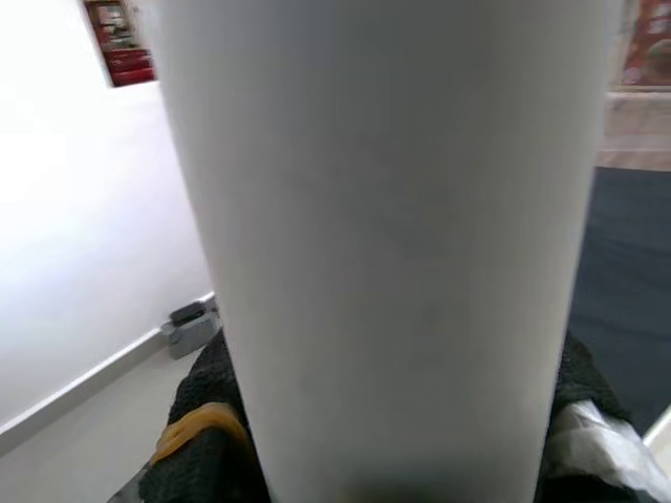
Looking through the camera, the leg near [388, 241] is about 4.8 cm away.
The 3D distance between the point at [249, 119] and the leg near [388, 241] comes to 2.1 cm.
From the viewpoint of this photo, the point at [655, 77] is 91.6 cm away.
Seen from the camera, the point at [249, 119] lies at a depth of 4.7 cm.
